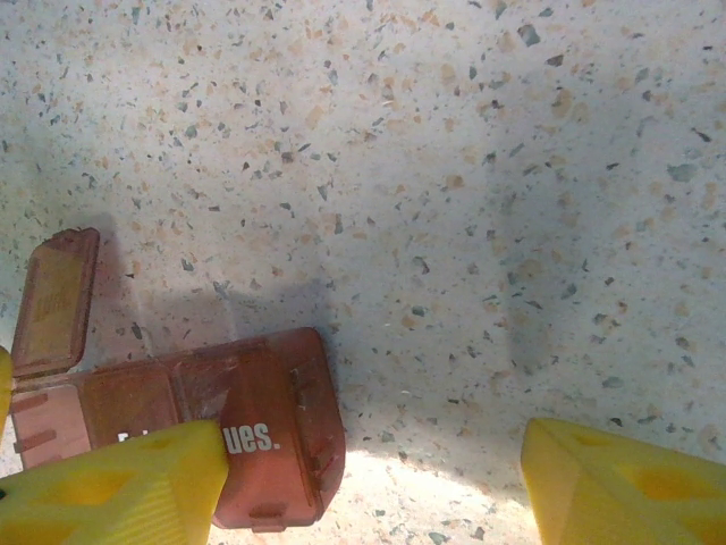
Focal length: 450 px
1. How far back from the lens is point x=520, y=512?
Roughly 9.8 cm from the viewpoint.
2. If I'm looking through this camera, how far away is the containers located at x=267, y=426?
9.1 cm.
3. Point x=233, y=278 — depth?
Close to 11.5 cm.
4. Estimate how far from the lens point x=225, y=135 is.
Point x=225, y=135 sits about 11.3 cm away.
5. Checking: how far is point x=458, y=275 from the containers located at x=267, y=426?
Just about 5.2 cm.
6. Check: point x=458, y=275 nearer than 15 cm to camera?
Yes
